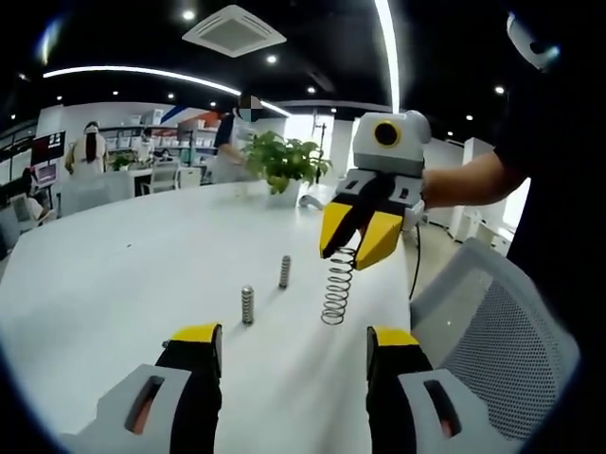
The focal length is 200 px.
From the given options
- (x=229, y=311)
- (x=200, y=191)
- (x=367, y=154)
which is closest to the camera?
(x=367, y=154)

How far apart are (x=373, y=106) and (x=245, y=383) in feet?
18.366

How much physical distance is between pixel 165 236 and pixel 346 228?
48.0 cm

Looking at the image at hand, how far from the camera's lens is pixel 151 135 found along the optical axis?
11.354ft

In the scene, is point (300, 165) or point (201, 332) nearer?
point (201, 332)

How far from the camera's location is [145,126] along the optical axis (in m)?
3.236

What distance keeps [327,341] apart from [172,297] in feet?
0.766

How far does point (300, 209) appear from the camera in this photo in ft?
2.840

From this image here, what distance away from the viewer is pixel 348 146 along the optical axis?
16.442 ft

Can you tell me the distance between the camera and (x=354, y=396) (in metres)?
0.150

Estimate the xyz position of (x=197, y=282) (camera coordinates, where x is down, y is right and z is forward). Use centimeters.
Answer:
(8.0, -17.1, 29.9)

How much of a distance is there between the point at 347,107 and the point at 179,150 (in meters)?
4.489

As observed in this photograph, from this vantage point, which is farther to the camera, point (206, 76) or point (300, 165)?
point (206, 76)

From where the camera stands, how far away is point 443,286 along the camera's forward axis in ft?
0.905

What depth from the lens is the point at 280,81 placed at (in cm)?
377.4

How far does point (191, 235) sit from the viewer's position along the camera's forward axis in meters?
0.472

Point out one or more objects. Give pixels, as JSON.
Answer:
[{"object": "table", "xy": [115, 285]}]

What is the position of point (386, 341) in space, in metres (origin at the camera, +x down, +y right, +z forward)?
(0.053, 0.043, 0.082)
